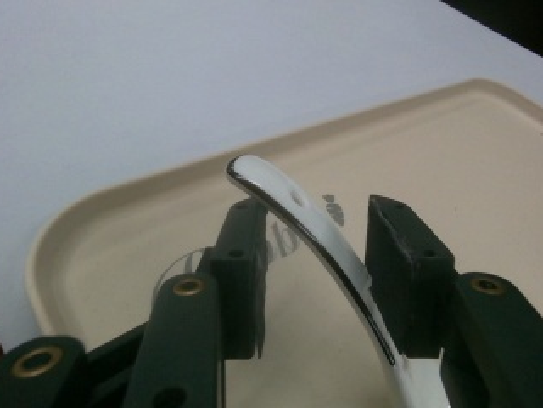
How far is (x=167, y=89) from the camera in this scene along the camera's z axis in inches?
8.68

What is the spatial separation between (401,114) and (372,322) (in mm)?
206

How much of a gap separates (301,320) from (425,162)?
142mm

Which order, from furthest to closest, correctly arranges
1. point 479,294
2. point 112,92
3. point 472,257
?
1. point 112,92
2. point 472,257
3. point 479,294

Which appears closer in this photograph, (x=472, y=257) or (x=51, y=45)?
(x=472, y=257)

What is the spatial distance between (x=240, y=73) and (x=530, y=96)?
0.982 ft

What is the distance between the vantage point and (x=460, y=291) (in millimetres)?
66

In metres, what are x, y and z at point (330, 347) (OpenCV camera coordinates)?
(0.021, 0.052, 0.133)

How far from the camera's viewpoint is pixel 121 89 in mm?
210

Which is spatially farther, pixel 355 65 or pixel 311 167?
pixel 355 65

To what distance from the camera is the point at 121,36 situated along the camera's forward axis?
24.8cm

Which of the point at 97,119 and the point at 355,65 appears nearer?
the point at 97,119

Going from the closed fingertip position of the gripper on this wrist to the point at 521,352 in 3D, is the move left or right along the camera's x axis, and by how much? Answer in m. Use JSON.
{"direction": "right", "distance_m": 0.023}

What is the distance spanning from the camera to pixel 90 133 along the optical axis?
181mm

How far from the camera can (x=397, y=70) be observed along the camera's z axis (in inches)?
12.56

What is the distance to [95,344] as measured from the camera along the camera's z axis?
116 mm

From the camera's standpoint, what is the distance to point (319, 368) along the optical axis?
12.7cm

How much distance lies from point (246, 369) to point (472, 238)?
0.139 metres

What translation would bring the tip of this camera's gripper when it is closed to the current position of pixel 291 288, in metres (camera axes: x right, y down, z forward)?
(-0.005, 0.026, 0.033)

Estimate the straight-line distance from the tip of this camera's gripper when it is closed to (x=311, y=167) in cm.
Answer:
9.0

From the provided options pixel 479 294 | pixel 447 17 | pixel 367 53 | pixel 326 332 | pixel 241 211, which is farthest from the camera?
pixel 447 17

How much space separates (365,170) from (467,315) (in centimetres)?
15.2

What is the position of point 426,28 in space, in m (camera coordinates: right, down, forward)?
(0.182, -0.205, 0.423)

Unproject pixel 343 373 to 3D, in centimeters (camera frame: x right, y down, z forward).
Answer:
(2.5, 5.9, 12.8)

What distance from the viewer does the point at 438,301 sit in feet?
0.238

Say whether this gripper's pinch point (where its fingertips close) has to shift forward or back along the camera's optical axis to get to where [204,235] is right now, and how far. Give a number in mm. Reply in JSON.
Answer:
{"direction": "forward", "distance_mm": 40}

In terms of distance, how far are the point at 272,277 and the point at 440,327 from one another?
0.081 meters
